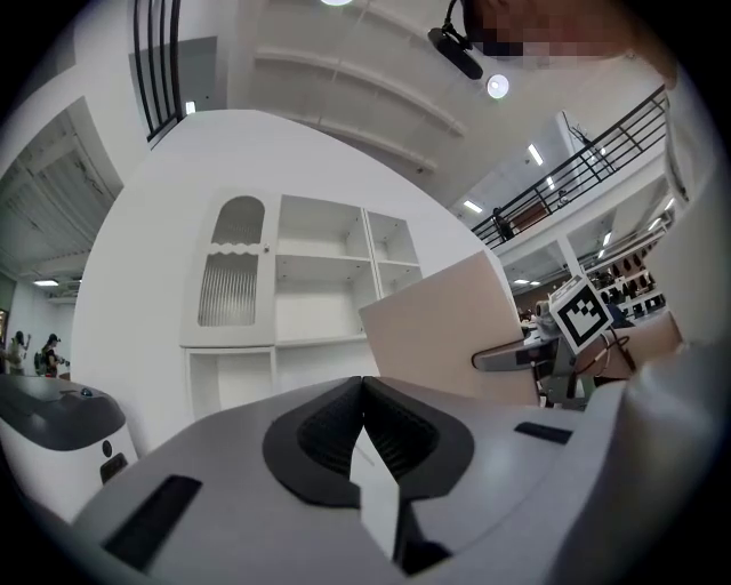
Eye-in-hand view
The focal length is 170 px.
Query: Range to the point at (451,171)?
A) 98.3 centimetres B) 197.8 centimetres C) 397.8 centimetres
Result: C
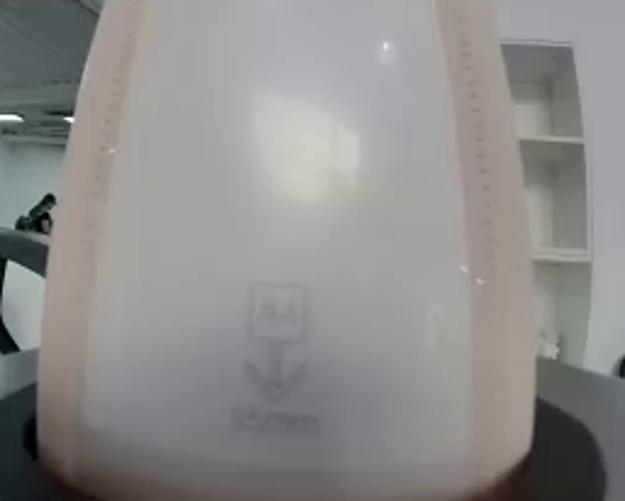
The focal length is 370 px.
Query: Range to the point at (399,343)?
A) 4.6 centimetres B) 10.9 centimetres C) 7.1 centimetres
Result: C
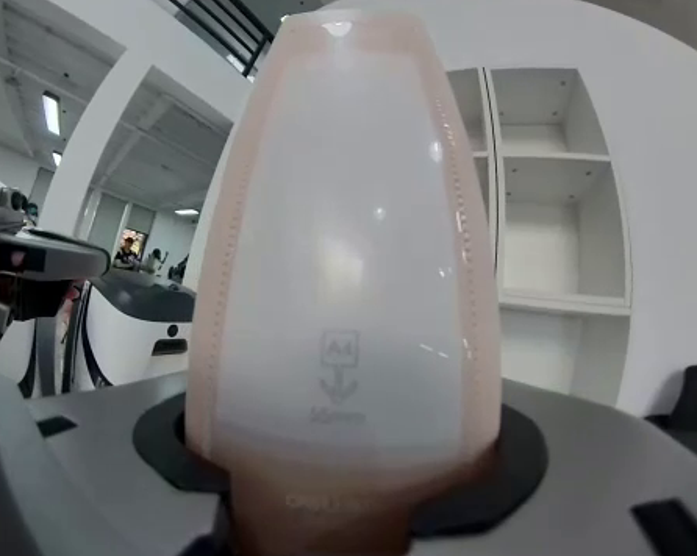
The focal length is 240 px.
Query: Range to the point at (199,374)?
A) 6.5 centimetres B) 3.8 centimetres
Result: A
